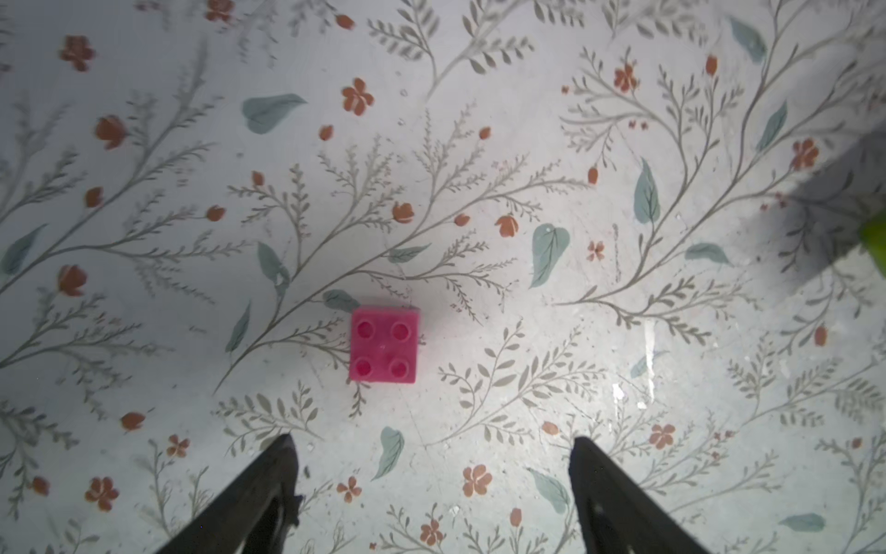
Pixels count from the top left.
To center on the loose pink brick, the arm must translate left.
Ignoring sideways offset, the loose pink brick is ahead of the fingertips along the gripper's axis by 5.4 cm.
